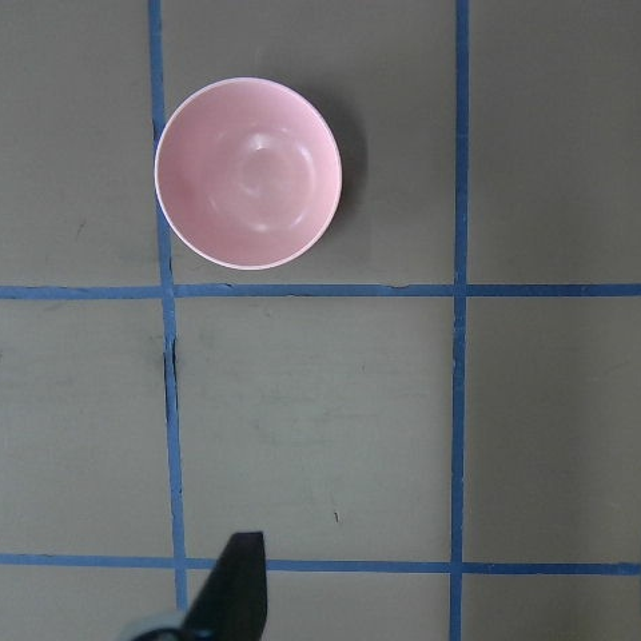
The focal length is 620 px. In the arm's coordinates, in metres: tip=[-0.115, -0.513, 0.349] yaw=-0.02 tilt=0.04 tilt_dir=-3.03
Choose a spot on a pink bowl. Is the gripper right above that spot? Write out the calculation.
Pink bowl: at (247, 166)
Where the gripper would land: (434, 345)
Offset right in the picture: about -0.146 m
Offset up in the picture: about 0.143 m
Picture right, in the arm's axes = (cos(yaw), sin(yaw)) = (cos(-0.02), sin(-0.02)) = (1.000, -0.020)
Picture up, in the arm's axes = (-sin(yaw), cos(yaw)) = (0.020, 1.000)
Move = offset right * picture right + offset up * picture up = -0.146 * (1.000, -0.020) + 0.143 * (0.020, 1.000) = (-0.143, 0.146) m
Goal = tip + move = (-0.115, -0.513) + (-0.143, 0.146) = (-0.258, -0.367) m
Distance to move = sqrt((-0.143)^2 + 0.146^2) = 0.204 m
Lined up (within 0.02 m)? 0.204 >= 0.02, so no
